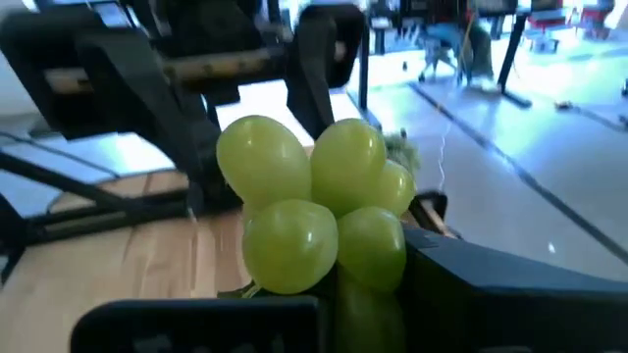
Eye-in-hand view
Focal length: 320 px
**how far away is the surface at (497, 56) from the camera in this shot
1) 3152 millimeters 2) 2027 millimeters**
1

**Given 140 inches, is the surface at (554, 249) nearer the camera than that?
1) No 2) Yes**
2

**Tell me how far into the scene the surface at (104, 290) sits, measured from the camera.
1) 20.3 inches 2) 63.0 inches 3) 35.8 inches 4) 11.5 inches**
1

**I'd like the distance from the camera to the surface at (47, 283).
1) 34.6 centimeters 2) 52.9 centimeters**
2

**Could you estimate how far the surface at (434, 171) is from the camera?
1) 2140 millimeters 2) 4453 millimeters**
1

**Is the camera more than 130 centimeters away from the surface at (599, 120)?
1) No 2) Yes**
2

